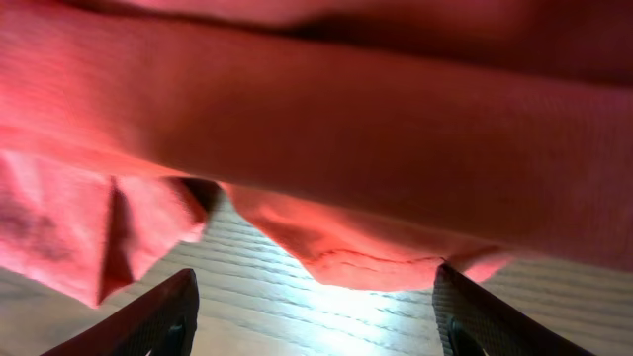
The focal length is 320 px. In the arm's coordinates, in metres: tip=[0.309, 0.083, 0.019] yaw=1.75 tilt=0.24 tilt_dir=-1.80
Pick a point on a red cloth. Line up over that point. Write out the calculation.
Red cloth: pixel (429, 133)
Going straight down, the gripper lands at: (321, 268)
Gap right in the image ≈ 0.027 m
Gap up in the image ≈ 0.050 m
Image right, in the arm's axes = (cos(yaw), sin(yaw)) = (cos(1.75), sin(1.75)) = (-0.178, 0.984)
Image up, in the arm's axes = (-sin(yaw), cos(yaw)) = (-0.984, -0.178)
Move = gap right * image right + gap up * image up = 0.027 * (-0.178, 0.984) + 0.050 * (-0.984, -0.178) = (-0.054, 0.018) m
Target = tip + move = (0.309, 0.083) + (-0.054, 0.018) = (0.255, 0.101) m
Length of the move = sqrt((-0.054)^2 + 0.018^2) = 0.057 m
Lined up to begin with (within 0.02 m)? 0.057 >= 0.02, so no
